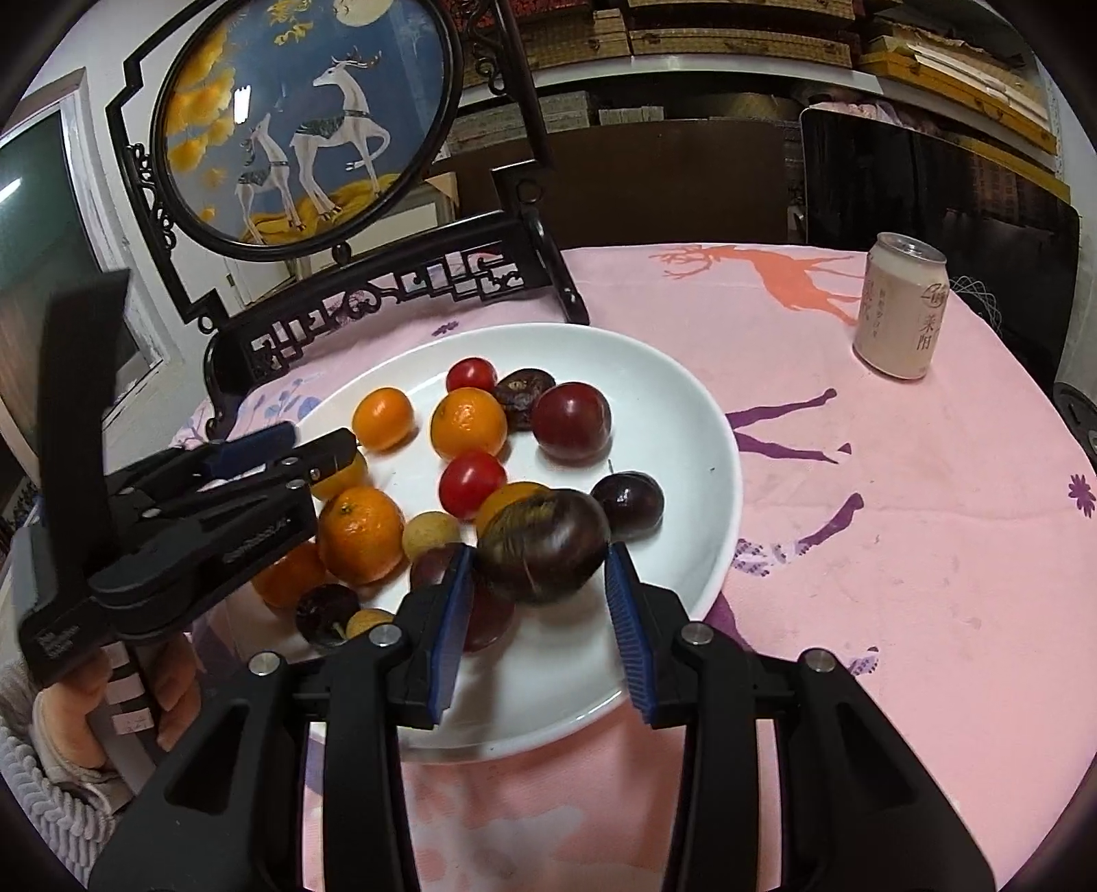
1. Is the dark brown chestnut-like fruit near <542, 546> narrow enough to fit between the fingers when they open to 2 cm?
Nope.
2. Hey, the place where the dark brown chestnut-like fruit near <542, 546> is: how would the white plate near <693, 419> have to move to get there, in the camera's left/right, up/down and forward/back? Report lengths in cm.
Left: 7.1 cm, down: 4.0 cm and back: 7.7 cm.
